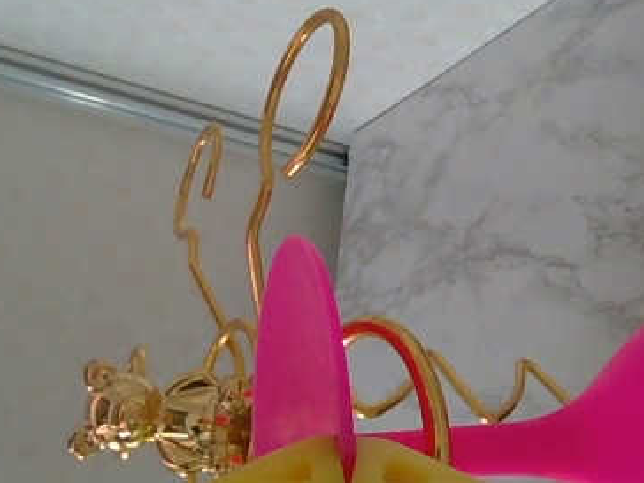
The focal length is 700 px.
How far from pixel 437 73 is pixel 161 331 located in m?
0.436

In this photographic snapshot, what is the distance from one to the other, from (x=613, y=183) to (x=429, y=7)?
24.1 cm

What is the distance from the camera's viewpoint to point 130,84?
33.13 inches

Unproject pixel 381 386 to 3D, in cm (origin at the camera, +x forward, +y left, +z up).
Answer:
(71.4, -6.1, -14.7)

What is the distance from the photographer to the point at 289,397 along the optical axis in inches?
4.96

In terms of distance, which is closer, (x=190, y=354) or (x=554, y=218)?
(x=554, y=218)

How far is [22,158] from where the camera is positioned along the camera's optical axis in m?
0.800

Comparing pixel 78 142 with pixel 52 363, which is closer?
pixel 52 363

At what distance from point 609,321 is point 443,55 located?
13.42 inches

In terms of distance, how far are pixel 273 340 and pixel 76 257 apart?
722 millimetres

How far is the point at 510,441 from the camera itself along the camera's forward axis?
0.403 feet

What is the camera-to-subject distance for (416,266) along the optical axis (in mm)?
695

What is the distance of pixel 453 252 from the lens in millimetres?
642

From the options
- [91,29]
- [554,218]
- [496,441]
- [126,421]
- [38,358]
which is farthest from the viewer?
[38,358]

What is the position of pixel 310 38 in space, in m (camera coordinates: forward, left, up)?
(0.681, 0.011, 0.202)

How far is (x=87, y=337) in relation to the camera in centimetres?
79.6

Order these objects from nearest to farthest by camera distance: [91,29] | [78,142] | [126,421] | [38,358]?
[126,421] → [91,29] → [38,358] → [78,142]

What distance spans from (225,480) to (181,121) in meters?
0.827

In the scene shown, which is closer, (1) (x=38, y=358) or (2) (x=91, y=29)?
(2) (x=91, y=29)

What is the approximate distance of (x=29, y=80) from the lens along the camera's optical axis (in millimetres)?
795

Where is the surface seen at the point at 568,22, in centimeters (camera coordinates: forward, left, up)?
(55.3, -20.2, 17.9)

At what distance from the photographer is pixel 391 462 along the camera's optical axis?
0.275ft

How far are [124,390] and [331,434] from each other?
131 millimetres
